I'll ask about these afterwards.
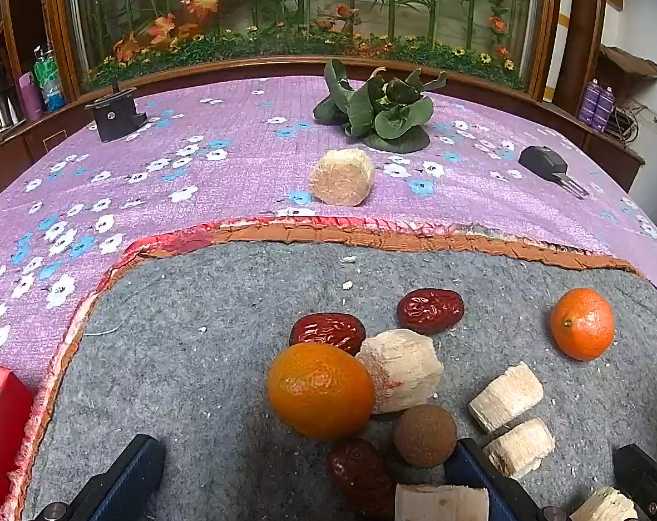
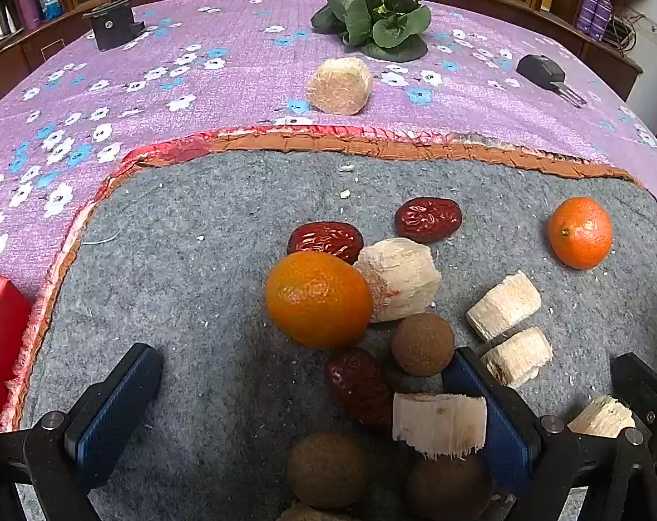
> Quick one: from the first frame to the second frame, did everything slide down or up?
Up.
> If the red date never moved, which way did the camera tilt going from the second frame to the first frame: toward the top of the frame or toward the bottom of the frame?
Toward the top of the frame.
